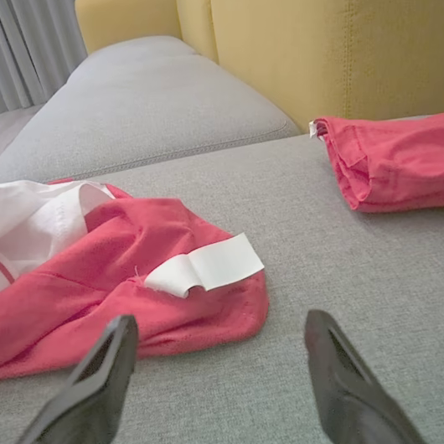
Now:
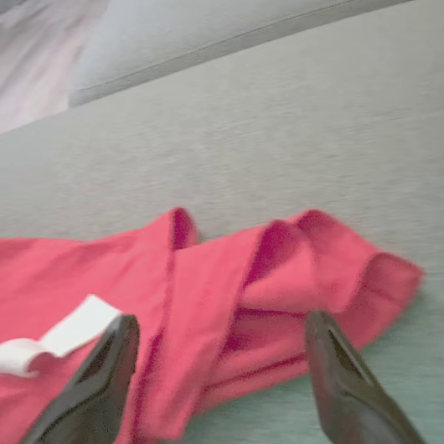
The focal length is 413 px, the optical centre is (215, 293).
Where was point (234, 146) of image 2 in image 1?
hidden
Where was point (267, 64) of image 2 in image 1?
[164, 170]
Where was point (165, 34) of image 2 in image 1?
[74, 155]
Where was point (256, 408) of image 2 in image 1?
[170, 378]
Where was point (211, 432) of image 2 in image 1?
[133, 402]
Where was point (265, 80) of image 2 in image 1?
[164, 179]
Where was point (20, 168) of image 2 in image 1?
out of view
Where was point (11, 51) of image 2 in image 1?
out of view
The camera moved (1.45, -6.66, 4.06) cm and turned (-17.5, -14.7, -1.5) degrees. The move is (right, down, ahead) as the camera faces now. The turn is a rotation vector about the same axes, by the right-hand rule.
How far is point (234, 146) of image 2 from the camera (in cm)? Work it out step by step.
In image 1: hidden, so can't triangulate
Depth by eye ≈ 25.9 cm
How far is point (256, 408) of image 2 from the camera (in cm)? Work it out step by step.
In image 1: (170, 378)
Lens distortion: small
Corrected for the turn = (170, 378) rotated by (17.5, 14.7, 1.5) degrees = (277, 250)
Parallax in y = 250 - 408 = -158 px
Pixels from centre = 250 - 293 = -43 px
Depth = (focal length × move down - pixels from centre × move ahead) / parallax = (413 × (-6.66) - (-43) × 4.06) / (-158) = (-2750.58 - (-174.58)) / (-158) = -2576 / (-158) = 16.3 cm
